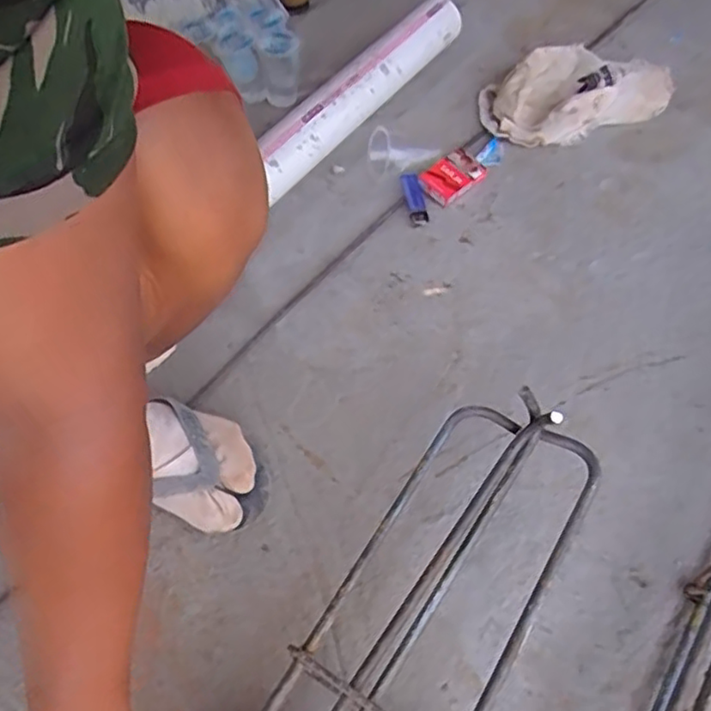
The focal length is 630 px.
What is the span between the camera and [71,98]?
0.208m

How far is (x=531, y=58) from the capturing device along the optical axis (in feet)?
3.317

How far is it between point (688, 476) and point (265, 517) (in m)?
0.425

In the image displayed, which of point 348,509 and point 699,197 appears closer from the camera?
point 348,509

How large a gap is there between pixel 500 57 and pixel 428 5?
0.185 m

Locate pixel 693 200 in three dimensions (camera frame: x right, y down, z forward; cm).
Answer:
(47.0, -21.6, 88.1)

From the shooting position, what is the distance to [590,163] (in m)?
0.954

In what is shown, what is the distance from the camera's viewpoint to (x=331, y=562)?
614mm

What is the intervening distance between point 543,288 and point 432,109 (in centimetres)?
44.3

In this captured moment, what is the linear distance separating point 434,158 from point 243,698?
744mm

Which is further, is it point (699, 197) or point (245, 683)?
point (699, 197)

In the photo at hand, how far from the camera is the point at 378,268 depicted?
838 millimetres

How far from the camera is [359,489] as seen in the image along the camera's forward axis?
25.75 inches

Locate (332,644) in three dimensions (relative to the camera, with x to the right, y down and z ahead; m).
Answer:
(-0.020, 0.259, 0.568)

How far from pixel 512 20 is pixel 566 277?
0.848 metres

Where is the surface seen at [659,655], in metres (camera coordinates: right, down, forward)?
(0.257, 0.254, 0.536)

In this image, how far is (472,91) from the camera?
42.77 inches

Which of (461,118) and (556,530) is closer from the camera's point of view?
(556,530)

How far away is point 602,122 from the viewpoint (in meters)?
1.024

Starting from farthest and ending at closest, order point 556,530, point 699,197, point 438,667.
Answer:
point 699,197
point 556,530
point 438,667

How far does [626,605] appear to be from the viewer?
56.7 centimetres

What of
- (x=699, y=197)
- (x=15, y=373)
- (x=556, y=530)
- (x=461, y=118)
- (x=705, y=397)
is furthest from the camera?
(x=461, y=118)

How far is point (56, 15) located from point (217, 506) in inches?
19.79
